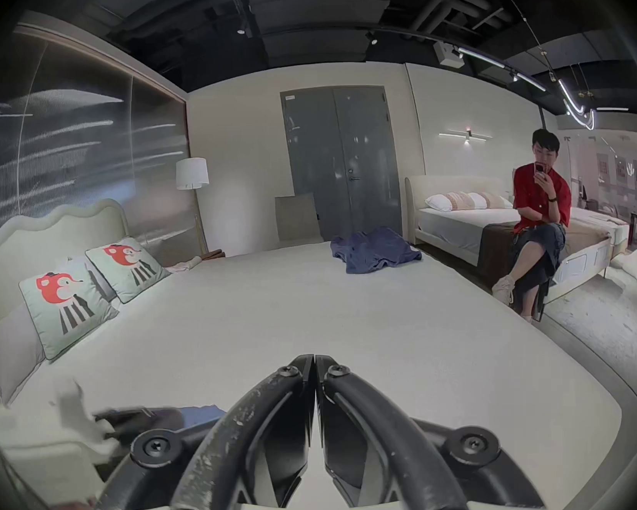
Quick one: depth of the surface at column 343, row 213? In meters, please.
2.91 meters
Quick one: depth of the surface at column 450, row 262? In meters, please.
2.03 meters
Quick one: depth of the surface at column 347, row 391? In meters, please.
0.07 meters
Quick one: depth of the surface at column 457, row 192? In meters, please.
2.59 meters
